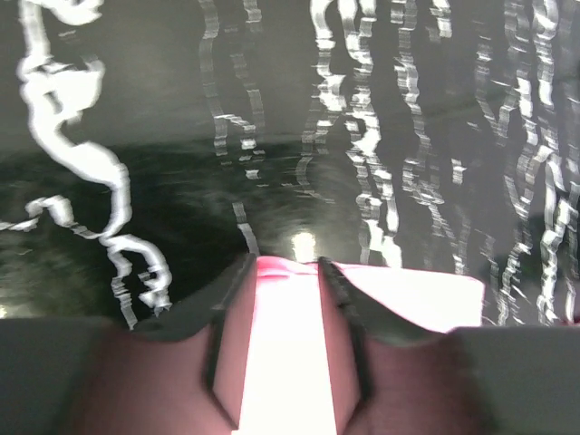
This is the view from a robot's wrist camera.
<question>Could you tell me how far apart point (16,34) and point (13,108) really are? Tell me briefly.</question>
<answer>A straight line from point (16,34) to point (13,108) would be 2.4 centimetres long.</answer>
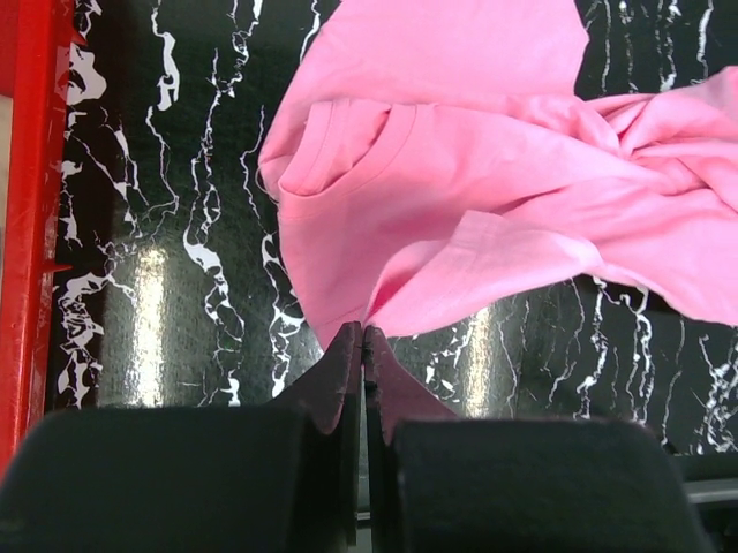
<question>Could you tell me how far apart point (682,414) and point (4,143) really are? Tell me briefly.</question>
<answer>A straight line from point (682,414) to point (4,143) would be 60.3 centimetres long.</answer>
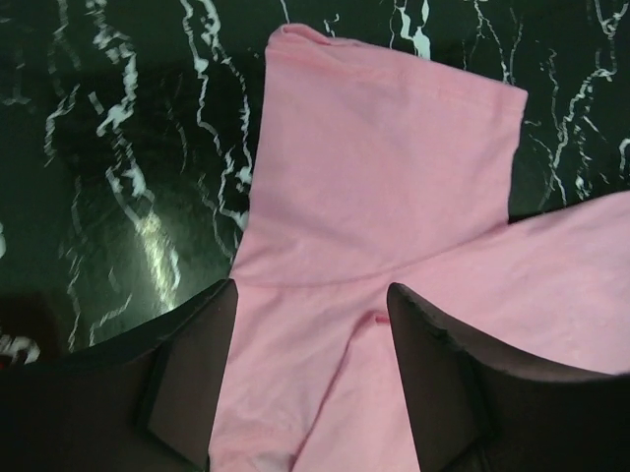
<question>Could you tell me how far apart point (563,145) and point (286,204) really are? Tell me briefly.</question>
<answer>A straight line from point (563,145) to point (286,204) would be 21.6 centimetres long.</answer>
